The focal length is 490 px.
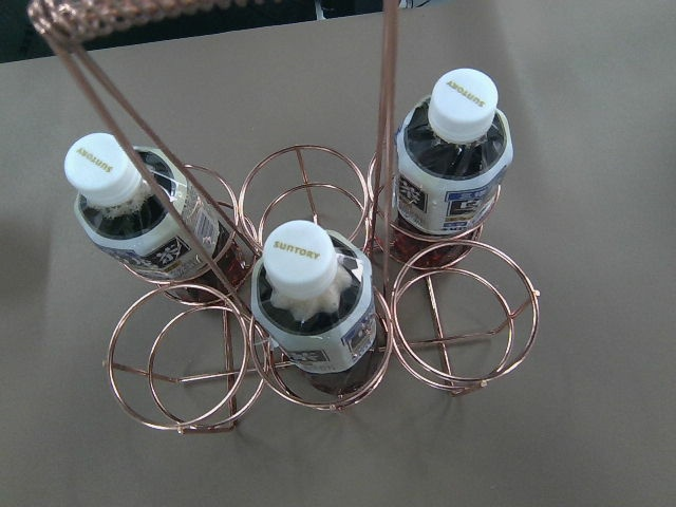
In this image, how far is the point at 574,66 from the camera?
0.49 meters

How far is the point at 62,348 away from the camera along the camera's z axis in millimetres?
423

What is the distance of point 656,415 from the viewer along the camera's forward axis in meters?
0.37

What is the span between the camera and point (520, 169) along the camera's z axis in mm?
453

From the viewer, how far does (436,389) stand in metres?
0.39

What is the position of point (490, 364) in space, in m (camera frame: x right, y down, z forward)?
(0.122, 0.087, 0.393)

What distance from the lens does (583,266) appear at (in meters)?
0.42

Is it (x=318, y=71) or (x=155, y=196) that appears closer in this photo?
(x=155, y=196)

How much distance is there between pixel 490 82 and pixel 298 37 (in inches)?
13.92

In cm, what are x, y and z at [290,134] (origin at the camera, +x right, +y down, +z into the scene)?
(-4.7, -12.0, 48.5)

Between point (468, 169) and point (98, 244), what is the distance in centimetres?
19.8

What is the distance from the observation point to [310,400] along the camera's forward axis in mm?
394

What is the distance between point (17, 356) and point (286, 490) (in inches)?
10.25

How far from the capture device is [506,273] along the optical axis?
0.42 meters

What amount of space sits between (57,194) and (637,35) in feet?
1.98

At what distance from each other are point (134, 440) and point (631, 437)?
38.3cm

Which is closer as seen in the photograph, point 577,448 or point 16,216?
point 577,448

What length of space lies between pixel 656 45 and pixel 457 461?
45.1 cm

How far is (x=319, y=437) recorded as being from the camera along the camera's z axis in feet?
1.26

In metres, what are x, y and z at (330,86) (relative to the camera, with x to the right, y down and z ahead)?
(-0.009, -0.174, 0.503)

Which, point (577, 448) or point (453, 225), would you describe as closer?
point (453, 225)

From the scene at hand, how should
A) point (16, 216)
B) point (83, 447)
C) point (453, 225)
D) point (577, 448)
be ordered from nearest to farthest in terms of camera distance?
point (453, 225)
point (577, 448)
point (83, 447)
point (16, 216)

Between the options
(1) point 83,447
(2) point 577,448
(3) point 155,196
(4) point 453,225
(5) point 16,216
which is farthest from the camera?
(5) point 16,216
